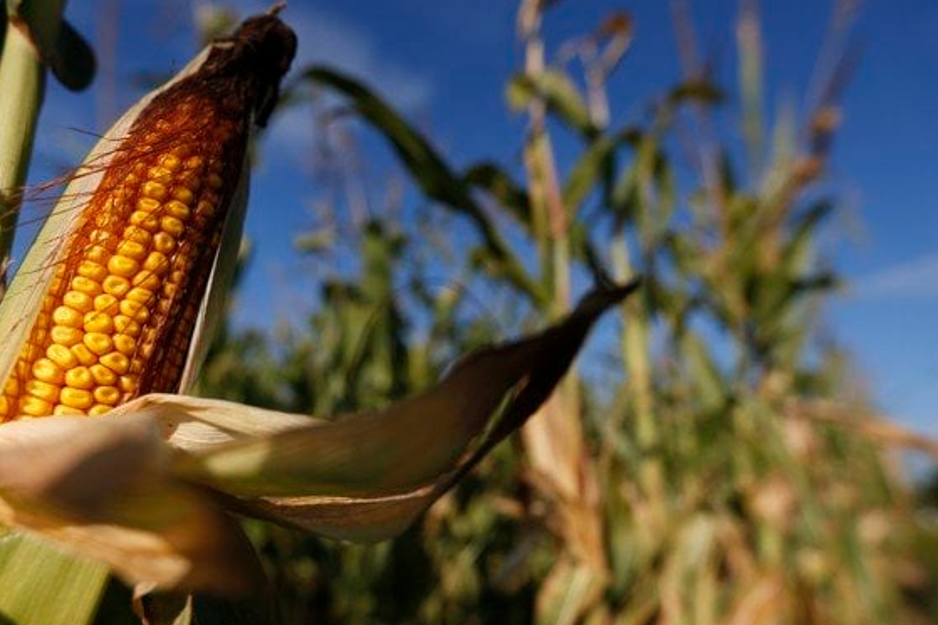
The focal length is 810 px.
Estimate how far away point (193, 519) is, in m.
0.20
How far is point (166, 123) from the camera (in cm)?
28.4
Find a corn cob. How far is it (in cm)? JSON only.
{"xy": [148, 241], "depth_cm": 27.1}
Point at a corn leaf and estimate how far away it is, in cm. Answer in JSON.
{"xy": [259, 462], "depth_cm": 20.8}
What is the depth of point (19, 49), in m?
0.29
